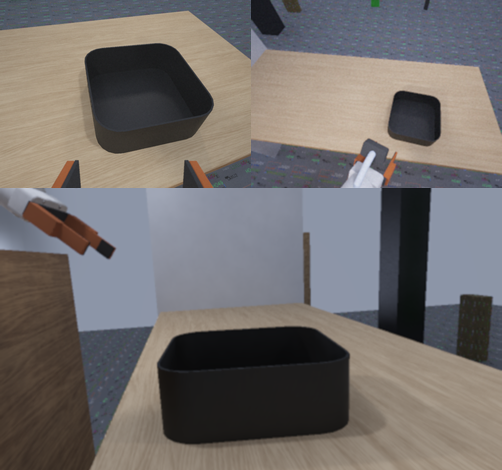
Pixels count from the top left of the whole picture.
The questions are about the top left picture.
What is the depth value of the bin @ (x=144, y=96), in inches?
about 17.0 inches

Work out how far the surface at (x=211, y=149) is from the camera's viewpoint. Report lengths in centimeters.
about 35.5 centimeters

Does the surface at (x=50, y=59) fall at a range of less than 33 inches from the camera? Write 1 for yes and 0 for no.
1

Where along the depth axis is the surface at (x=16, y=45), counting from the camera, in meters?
about 0.538 meters

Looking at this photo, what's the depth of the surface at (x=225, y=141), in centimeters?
about 36.9 centimeters

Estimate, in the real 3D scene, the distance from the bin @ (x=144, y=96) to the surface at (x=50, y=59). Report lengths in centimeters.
about 28.8 centimeters

